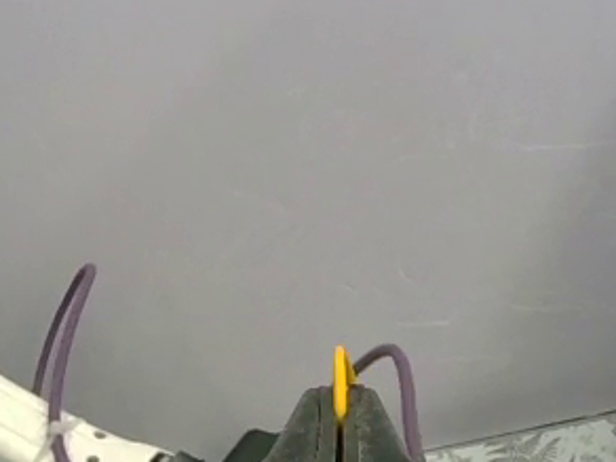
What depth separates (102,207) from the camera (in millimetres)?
778

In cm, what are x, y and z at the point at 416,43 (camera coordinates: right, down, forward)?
(9.7, -16.6, 74.8)

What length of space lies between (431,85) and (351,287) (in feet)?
0.731

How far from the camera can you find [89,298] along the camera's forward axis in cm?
82.0

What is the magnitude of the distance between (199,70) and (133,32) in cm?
6.2

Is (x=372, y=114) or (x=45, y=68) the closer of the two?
(x=45, y=68)

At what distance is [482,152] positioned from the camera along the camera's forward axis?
0.807 m

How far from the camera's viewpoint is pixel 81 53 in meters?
0.713

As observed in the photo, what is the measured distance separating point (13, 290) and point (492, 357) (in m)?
0.514

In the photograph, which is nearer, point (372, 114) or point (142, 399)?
point (372, 114)

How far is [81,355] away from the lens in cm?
84.8

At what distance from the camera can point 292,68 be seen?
2.438ft

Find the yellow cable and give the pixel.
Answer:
[342,380]

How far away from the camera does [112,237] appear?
31.27 inches

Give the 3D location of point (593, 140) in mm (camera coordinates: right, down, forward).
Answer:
(284, -90, 819)

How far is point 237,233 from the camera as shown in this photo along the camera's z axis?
2.659ft

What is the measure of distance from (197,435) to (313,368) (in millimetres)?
153

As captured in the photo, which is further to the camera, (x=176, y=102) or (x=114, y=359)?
(x=114, y=359)
